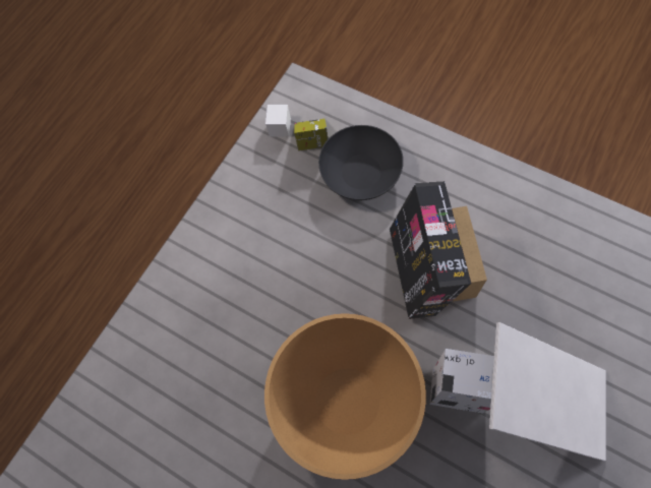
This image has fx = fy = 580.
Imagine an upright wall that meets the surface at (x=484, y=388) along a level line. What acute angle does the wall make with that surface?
90°.
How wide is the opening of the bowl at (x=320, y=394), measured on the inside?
0.16 m.
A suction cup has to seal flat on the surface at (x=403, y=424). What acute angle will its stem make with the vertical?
62°.
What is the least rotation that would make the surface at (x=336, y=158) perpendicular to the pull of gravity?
35°.
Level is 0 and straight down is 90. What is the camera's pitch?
68°.
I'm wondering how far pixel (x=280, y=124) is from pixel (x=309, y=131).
0.05 m.
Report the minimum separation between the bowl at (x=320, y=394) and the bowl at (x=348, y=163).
0.17 m.
